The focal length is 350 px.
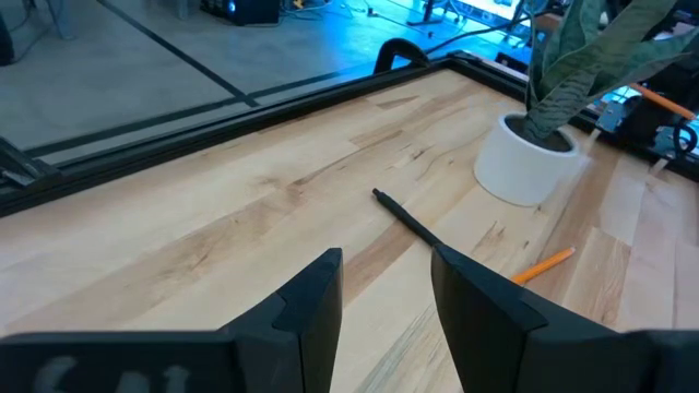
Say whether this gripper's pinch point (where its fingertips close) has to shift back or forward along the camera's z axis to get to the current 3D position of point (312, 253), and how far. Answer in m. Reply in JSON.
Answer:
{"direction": "forward", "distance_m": 0.192}

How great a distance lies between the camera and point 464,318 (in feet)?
0.267

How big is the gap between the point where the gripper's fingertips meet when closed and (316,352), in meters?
0.046

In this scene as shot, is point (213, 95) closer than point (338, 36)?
Yes

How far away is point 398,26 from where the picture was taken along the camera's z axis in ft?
14.379

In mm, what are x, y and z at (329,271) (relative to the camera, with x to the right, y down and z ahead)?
(-6, 17, 86)

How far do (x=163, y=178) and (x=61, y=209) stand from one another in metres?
0.080

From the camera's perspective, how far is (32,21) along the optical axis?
2472 millimetres

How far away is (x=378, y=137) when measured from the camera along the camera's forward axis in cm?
47.3

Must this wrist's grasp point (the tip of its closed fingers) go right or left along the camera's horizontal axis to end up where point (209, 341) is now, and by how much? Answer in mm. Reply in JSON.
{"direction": "left", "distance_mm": 25}

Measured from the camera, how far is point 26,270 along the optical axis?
23.9cm

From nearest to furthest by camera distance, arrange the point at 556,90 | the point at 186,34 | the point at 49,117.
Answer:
the point at 556,90
the point at 49,117
the point at 186,34

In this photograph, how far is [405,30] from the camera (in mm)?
4312

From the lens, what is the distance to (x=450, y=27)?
15.542 feet

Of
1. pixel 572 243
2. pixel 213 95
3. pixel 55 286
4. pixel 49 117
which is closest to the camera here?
pixel 55 286

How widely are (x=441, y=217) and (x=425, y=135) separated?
0.170 metres

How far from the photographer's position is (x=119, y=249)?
0.873 ft

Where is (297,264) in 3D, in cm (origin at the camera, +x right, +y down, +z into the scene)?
(-4.5, 5.3, 29.0)

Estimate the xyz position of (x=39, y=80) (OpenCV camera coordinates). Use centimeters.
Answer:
(-175.6, -67.5, 196.6)

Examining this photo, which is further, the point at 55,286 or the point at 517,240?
the point at 517,240

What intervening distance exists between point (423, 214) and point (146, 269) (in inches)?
9.98

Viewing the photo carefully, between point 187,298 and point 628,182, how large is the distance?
0.608m

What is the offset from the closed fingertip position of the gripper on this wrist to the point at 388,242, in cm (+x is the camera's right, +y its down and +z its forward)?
(2.2, 2.0, 21.9)

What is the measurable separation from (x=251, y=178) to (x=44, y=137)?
1855 millimetres

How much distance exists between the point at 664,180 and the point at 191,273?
2.259ft

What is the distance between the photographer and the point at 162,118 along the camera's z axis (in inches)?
75.58

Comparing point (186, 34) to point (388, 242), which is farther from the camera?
point (186, 34)
